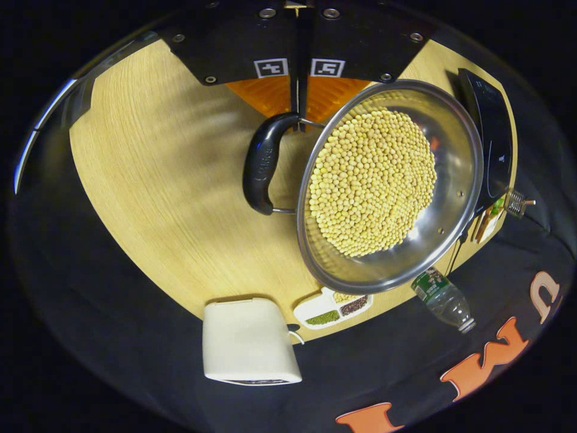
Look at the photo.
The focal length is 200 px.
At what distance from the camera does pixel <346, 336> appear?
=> The camera is 49.6 cm from pixel <346, 336>.
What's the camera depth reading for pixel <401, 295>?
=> 44.7 cm from the camera.
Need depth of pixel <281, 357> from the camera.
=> Looks like 18.7 cm.
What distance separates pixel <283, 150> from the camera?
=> Its depth is about 17.7 cm.
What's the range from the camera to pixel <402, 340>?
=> Roughly 40.2 cm.
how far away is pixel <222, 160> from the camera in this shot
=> Its depth is about 17.1 cm.
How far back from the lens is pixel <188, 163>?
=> About 16.4 cm.
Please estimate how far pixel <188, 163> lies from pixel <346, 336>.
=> I get 67.0 cm.
